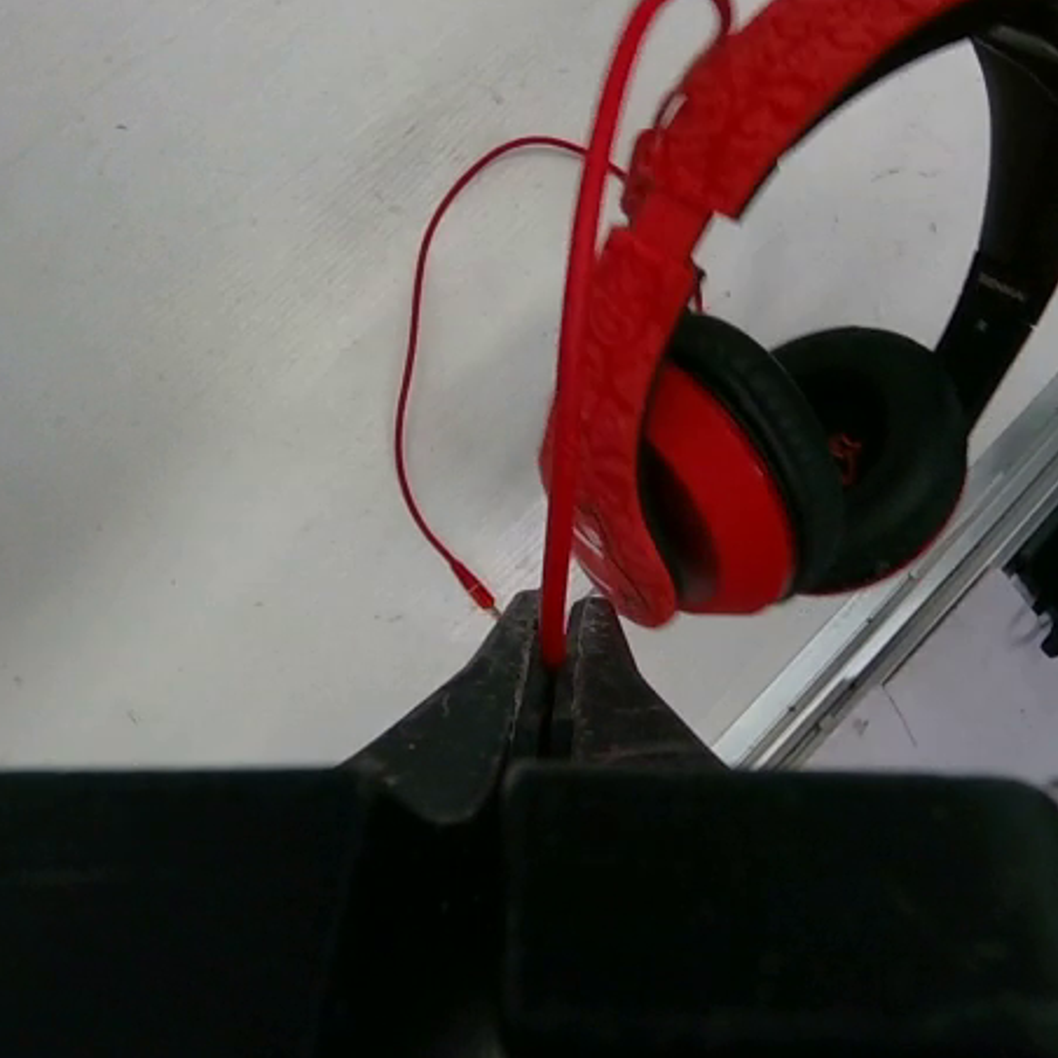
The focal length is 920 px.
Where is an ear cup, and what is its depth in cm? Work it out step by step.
Pixel: (881, 392)
Edges: (862, 327), (898, 568)
Size in pixels = √((898 - 862)² + (568 - 327)²) = 244 px
True size ≈ 7.9 cm
Depth = focal length · true size / size in pixels = 920 · 7.9 / 244 = 29.8 cm
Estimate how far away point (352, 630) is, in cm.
39.6
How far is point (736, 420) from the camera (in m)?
0.227
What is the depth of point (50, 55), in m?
0.342
